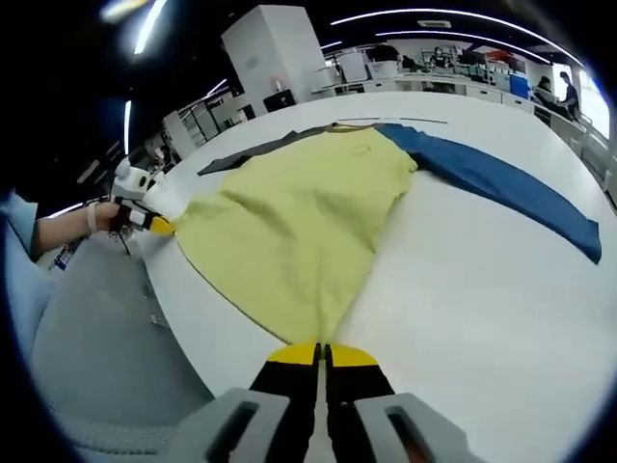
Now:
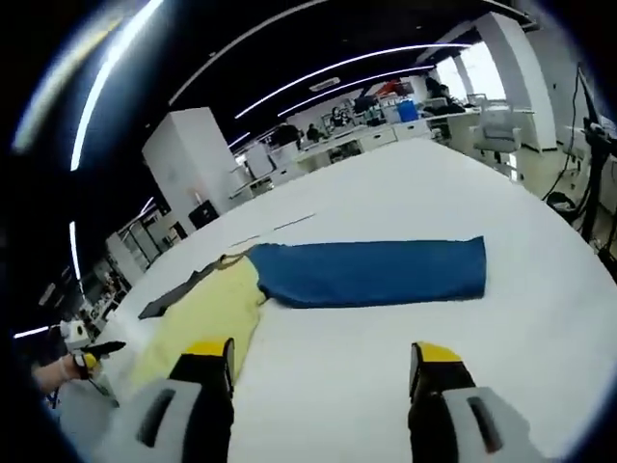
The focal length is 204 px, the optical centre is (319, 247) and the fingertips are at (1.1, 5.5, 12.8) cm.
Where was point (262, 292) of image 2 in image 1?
[414, 161]
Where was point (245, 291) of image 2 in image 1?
[380, 156]
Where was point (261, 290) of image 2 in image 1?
[413, 158]
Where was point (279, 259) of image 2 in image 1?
[422, 141]
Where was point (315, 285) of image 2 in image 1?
[477, 177]
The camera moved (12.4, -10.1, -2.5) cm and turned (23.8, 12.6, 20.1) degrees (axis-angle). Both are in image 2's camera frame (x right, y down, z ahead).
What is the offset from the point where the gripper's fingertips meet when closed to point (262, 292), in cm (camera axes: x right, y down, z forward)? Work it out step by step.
In image 1: (414, 161)
Lens distortion: too large to triangulate
Depth by eye ≈ 29.6 cm
Right of the camera ≈ -8.7 cm
Down from the camera ≈ 6.8 cm
From the fingertips = (right, down, depth) − fingertips = (-8.7, 6.8, 29.6) − (1.1, 5.5, 12.8) = (-9.8, 1.3, 16.8) cm
Between the fingers? no
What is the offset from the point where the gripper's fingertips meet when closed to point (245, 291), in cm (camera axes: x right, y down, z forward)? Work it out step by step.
In image 1: (380, 156)
Lens distortion: too large to triangulate
Depth by eye ≈ 32.7 cm
Right of the camera ≈ -12.8 cm
Down from the camera ≈ 7.5 cm
From the fingertips = (right, down, depth) − fingertips = (-12.8, 7.5, 32.7) − (1.1, 5.5, 12.8) = (-13.9, 2.0, 19.9) cm
Between the fingers? no
